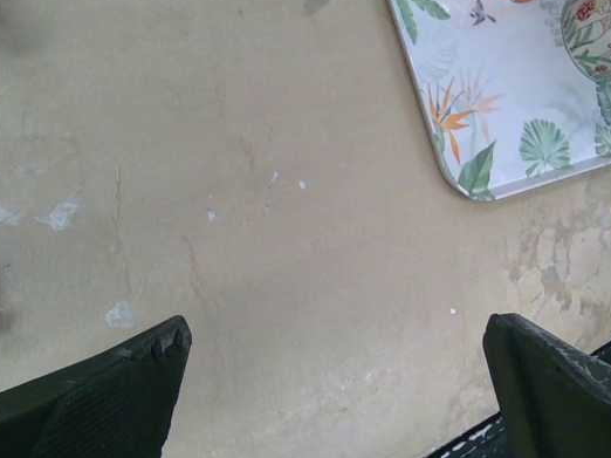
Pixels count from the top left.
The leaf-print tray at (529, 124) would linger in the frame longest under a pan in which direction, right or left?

right

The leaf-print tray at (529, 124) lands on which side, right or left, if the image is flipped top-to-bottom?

right

